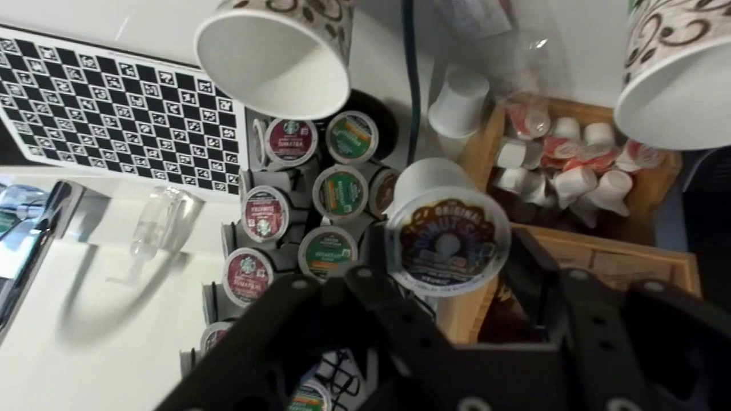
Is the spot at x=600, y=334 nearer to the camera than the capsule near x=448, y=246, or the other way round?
spot at x=600, y=334

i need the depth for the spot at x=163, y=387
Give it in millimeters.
753

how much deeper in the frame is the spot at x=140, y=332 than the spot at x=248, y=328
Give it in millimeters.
700

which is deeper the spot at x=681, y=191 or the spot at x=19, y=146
spot at x=19, y=146

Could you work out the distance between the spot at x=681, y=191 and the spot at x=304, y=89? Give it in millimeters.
398

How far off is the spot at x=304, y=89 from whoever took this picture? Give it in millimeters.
277

